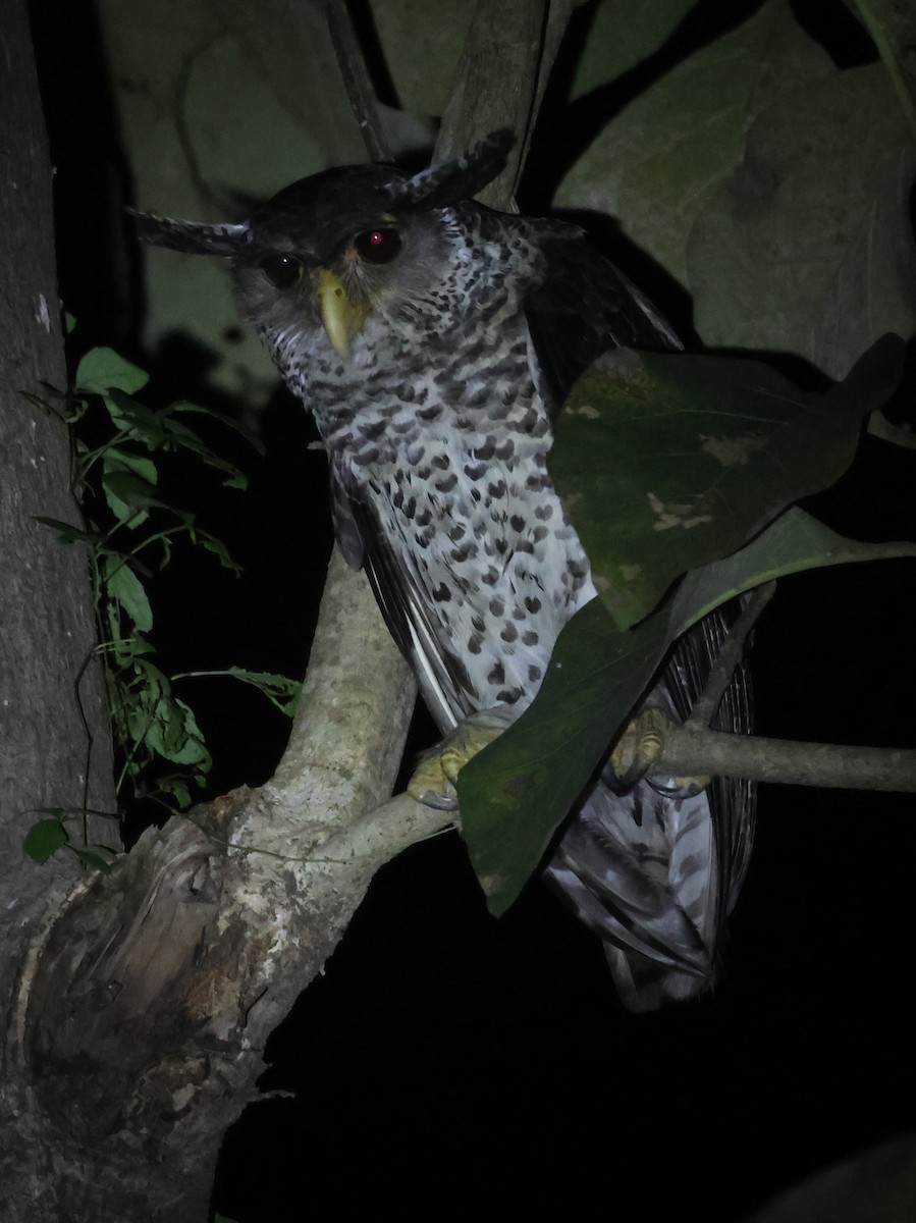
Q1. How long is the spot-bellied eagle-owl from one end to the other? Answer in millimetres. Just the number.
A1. 559

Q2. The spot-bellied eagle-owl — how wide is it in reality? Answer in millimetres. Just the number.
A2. 246

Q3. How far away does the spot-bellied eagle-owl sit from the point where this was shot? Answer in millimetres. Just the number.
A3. 1084

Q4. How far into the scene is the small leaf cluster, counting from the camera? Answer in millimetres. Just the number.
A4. 973

